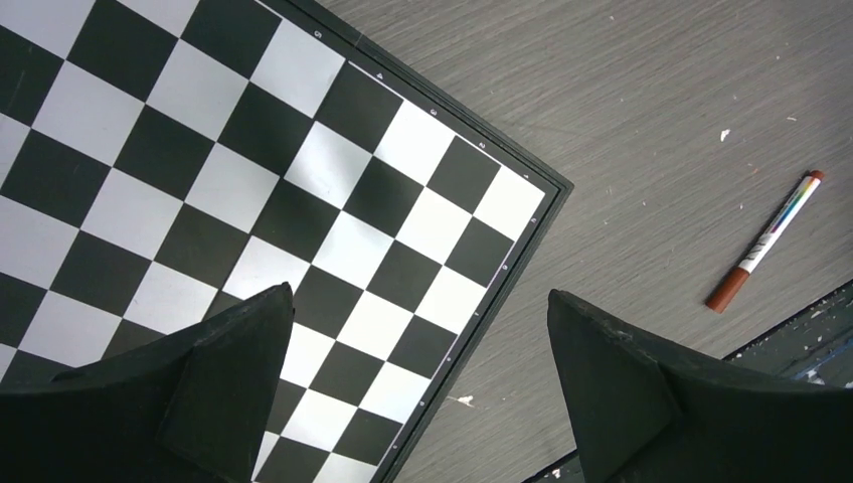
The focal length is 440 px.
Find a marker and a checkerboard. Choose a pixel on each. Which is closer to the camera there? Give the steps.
Marker: pixel (726, 291), depth ≈ 35.5 cm
Checkerboard: pixel (229, 161), depth ≈ 22.5 cm
Compare the depths: 22.5 < 35.5
Answer: checkerboard
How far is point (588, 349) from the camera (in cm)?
11.0
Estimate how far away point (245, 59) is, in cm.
21.7
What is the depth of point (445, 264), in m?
0.270
